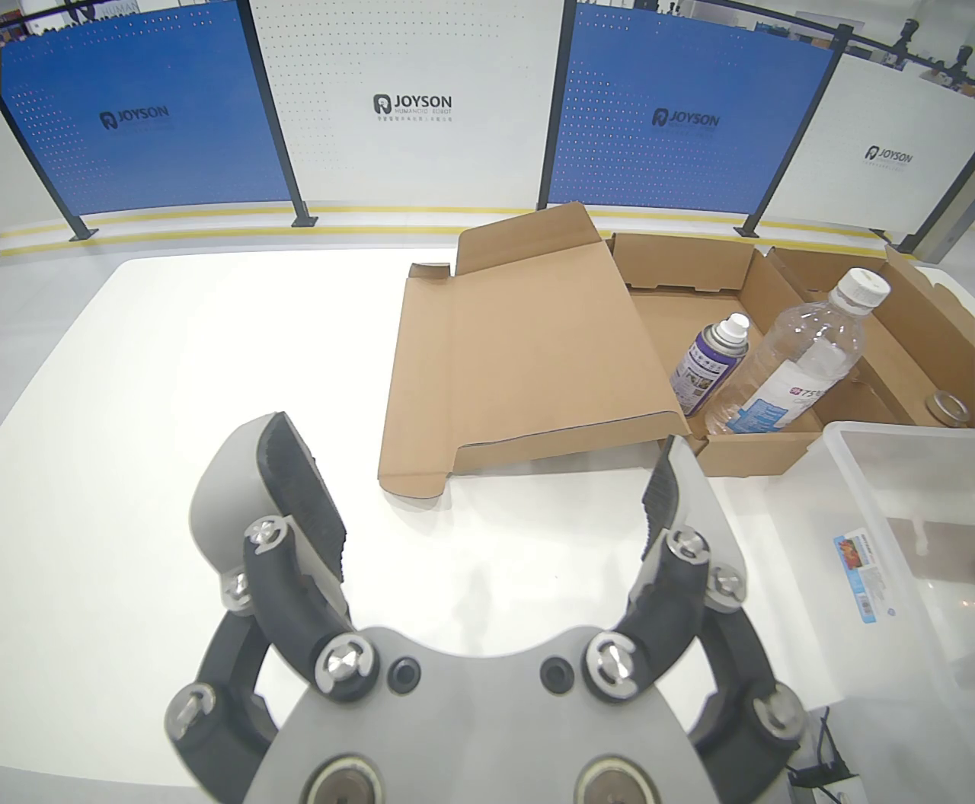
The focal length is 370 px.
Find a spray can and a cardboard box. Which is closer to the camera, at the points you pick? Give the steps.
Spray can: at (719, 347), depth ≈ 31.1 cm
Cardboard box: at (522, 355), depth ≈ 38.3 cm
Compare the depths: 31.1 < 38.3
Answer: spray can
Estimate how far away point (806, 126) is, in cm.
181.9
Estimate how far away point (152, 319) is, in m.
0.45
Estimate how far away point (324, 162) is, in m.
1.96
